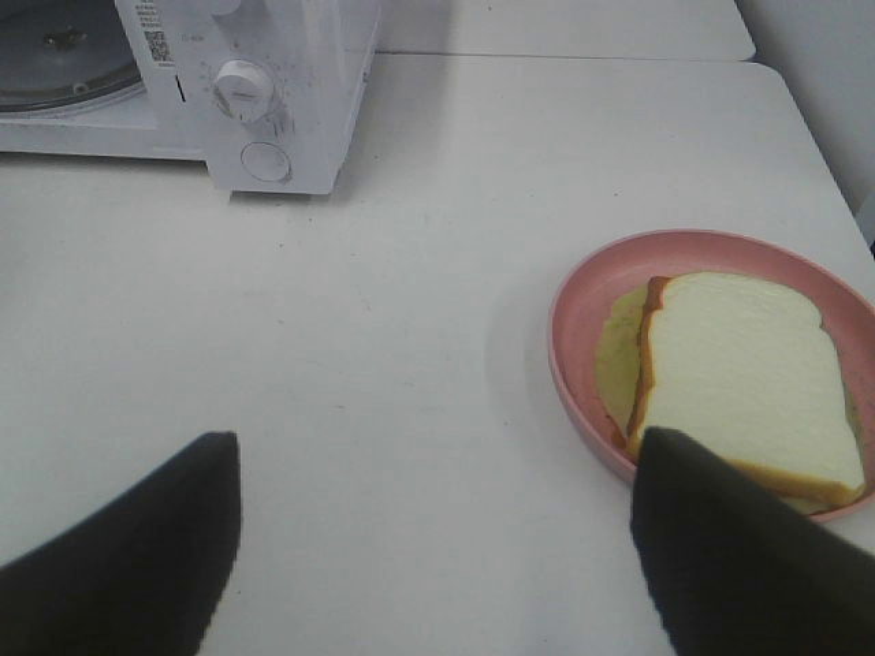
gripper line to the microwave @ [248, 88], vertical (wrist cam) (millimeters; positive means up): +43
remaining stroke from the gripper tips to the pink plate @ [624, 265] (millimeters): 344
end effector advance needed to reach the round button @ [265, 163] (millimeters): 411
fingertip plane to the microwave @ [248, 88] (millimeters): 362
